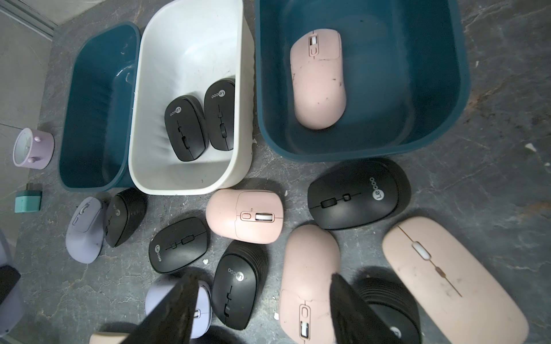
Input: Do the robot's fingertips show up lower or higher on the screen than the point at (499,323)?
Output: higher
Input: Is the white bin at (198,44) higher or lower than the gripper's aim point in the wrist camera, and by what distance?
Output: 12.1 cm up
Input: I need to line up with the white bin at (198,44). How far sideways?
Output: 11.1 cm left
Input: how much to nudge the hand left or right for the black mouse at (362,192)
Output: 9.2 cm right
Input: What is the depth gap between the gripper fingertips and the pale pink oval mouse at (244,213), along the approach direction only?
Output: 11.5 cm
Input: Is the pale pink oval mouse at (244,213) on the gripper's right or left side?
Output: left
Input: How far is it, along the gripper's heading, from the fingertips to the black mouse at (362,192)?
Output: 9.5 cm
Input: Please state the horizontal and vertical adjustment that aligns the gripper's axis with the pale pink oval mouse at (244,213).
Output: 2.6 cm left and 4.9 cm down
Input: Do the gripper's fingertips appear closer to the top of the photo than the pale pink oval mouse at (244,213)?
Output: no
